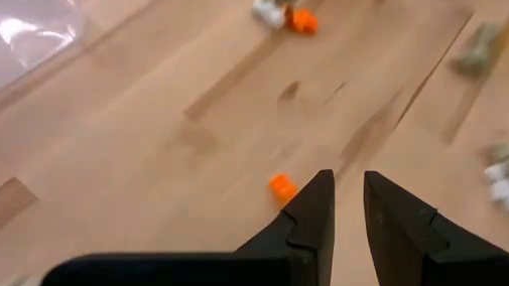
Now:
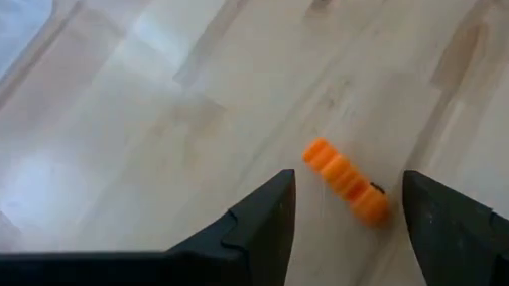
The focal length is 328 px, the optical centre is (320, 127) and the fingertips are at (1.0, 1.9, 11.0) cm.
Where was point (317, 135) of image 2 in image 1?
[276, 172]
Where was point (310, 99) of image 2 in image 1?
[274, 150]
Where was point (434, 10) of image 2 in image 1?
[349, 117]
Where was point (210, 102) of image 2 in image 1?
[210, 136]
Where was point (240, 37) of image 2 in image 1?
[234, 100]
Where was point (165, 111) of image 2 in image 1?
[175, 132]
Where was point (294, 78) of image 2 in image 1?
[266, 136]
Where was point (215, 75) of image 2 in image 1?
[215, 120]
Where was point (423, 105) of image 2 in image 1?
[335, 166]
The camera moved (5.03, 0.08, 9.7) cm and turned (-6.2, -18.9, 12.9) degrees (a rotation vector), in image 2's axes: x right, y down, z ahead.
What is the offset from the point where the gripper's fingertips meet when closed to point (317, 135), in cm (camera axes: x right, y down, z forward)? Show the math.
In image 1: (276, 172)
Lens distortion: small
Without the rotation = (276, 172) rotated by (6.2, 18.9, -12.9) degrees = (392, 133)
Parallax in x = 392 − 317 = 75 px
Pixels from centre = 392 − 320 = 72 px
Depth = (focal length × move right − pixels from centre × move ahead) ÷ parallax = (328 × 5.03 − 72 × 9.7) ÷ 75 = (1649.84 − 698.4) ÷ 75 = 951.44 ÷ 75 = 12.7 cm
Right of the camera = (x − centre x) × depth ÷ focal length = (317 − 320) × 12.7 ÷ 328 = -0.1 cm
Down from the camera = (y − centre y) × depth ÷ focal length = (135 − 127) × 12.7 ÷ 328 = 0.3 cm
From the fingertips = (right, down, depth) − fingertips = (-0.1, 0.3, 12.7) − (1.0, 1.9, 11.0) = (-1.1, -1.6, 1.7) cm
Would closing now pinch that exact spot? no
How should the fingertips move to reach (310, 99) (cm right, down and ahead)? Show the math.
In image 1: (274, 150)
Lens distortion: small
Without the rotation = (274, 150) rotated by (6.2, 18.9, -12.9) degrees = (385, 112)
Parallax in x = 385 − 310 = 75 px
Pixels from centre = 385 − 320 = 65 px
Depth = (focal length × move right − pixels from centre × move ahead) ÷ parallax = (328 × 5.03 − 65 × 9.7) ÷ 75 = (1649.84 − 630.5) ÷ 75 = 1019.34 ÷ 75 = 13.6 cm
Right of the camera = (x − centre x) × depth ÷ focal length = (310 − 320) × 13.6 ÷ 328 = -0.4 cm
Down from the camera = (y − centre y) × depth ÷ focal length = (99 − 127) × 13.6 ÷ 328 = -1.2 cm
From the fingertips = (right, down, depth) − fingertips = (-0.4, -1.2, 13.6) − (1.0, 1.9, 11.0) = (-1.4, -3.1, 2.6) cm
Would closing now pinch that exact spot? no
